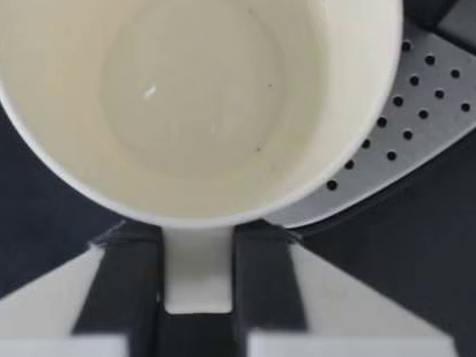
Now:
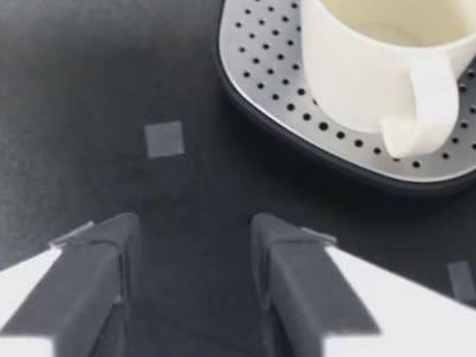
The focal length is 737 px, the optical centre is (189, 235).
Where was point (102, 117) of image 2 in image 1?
out of view
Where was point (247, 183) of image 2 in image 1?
[34, 176]
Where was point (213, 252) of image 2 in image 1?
out of view
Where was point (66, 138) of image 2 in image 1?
out of view
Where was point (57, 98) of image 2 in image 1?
out of view
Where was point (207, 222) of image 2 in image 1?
out of view
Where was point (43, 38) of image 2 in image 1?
out of view
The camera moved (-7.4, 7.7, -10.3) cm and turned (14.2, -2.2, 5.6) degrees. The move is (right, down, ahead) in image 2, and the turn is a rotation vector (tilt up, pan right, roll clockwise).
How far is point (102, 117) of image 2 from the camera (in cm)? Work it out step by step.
Same point in image 1: out of view, so can't triangulate
Depth ≈ 38.9 cm
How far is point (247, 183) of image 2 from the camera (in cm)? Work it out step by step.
Same point in image 1: (34, 176)
Lens distortion: small
Corrected for the turn = (34, 176) rotated by (-14.2, 2.2, -5.6) degrees = (66, 374)
Disparity in y = 374 - 183 = 191 px
Pixels from centre = 374 - 235 = 139 px
Depth = (focal length * move down - pixels from centre * move ahead) / disparity = (737 * 7.7 - 139 * (-10.3)) / 191 = (5674.9 - (-1431.7)) / 191 = 7106.6 / 191 = 37.2 cm
